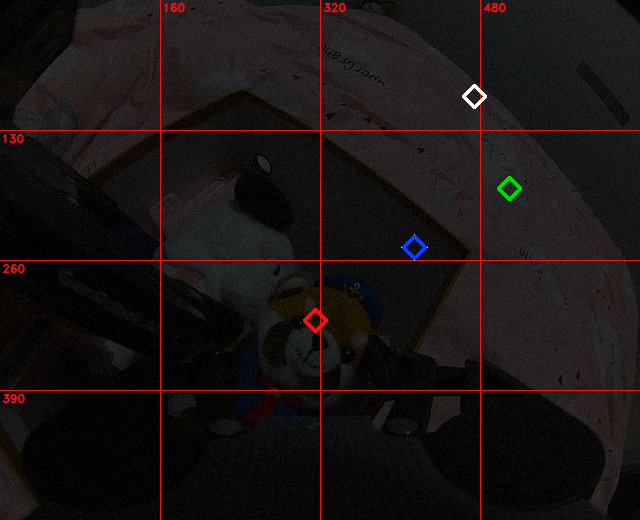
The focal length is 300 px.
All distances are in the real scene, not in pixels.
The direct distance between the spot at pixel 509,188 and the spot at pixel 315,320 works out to 63 cm.
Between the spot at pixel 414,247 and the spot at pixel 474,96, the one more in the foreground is the spot at pixel 414,247.
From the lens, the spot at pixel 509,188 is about 55 cm away.
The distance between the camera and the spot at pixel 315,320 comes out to 14 cm.
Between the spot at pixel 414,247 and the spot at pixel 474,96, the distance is 64 cm.
